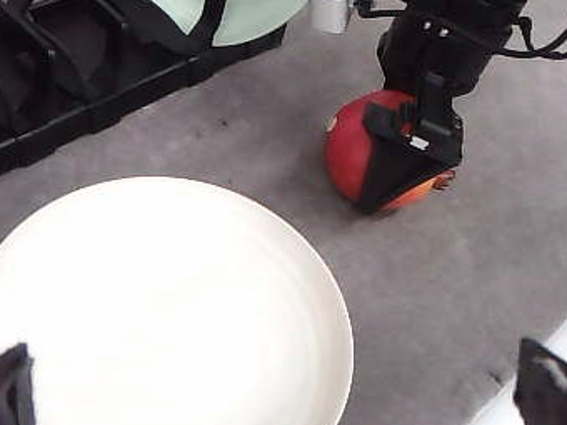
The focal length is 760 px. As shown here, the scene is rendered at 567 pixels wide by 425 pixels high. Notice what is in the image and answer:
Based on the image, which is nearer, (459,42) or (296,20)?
(459,42)

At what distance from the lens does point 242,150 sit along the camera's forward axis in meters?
0.535

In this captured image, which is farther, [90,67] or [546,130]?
[546,130]

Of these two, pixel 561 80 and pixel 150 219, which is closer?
pixel 150 219

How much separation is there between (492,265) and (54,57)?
1.040 ft

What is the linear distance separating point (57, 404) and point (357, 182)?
22.6 cm

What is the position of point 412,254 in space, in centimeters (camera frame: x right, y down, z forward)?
(8.7, 2.8, 51.3)

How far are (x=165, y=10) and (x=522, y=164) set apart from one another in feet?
0.994

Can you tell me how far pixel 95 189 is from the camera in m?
0.456

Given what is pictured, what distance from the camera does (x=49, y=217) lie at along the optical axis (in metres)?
0.435

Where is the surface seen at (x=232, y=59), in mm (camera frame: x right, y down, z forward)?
(-40, -120, 588)

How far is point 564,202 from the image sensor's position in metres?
0.581

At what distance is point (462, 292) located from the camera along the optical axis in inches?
19.76

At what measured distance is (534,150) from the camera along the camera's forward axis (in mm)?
612

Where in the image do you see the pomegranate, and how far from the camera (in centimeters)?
[351,142], 48.8 centimeters

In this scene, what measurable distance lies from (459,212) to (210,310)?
0.684ft

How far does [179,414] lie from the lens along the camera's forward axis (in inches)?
15.64

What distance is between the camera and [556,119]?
0.646 m
